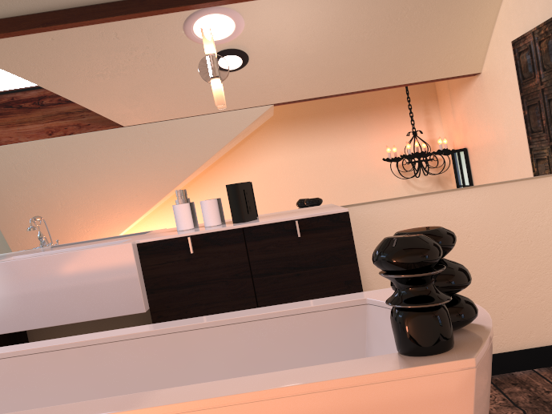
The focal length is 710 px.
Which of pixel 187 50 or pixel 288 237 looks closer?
pixel 288 237

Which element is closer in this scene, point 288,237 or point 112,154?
point 288,237

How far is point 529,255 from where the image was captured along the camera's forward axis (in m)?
3.11

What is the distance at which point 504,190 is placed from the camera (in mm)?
3097

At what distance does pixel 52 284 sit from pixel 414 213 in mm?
1531

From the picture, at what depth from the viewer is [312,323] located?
1839 millimetres

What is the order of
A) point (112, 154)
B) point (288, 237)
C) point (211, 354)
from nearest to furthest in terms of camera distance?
point (211, 354)
point (288, 237)
point (112, 154)

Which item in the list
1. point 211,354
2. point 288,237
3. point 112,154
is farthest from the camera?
point 112,154

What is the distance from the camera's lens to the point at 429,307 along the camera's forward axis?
1198 millimetres

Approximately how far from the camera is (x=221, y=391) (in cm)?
117

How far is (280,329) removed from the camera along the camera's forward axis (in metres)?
1.84

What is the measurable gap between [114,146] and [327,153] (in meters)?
0.92

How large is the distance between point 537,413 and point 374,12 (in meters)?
1.76

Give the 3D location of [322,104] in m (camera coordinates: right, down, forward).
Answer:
(0.20, -0.44, 3.07)

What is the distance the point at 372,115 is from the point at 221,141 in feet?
2.17

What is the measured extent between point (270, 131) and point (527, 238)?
1.22 metres

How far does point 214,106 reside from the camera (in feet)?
10.1

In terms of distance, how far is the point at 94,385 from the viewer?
1.85m

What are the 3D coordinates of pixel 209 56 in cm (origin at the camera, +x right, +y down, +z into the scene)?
(-28, -63, 298)

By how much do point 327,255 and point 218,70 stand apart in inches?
36.2

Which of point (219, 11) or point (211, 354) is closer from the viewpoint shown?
point (211, 354)

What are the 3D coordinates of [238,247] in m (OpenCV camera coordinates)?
(-0.14, 0.15, 2.72)

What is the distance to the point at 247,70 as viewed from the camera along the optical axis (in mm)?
3067
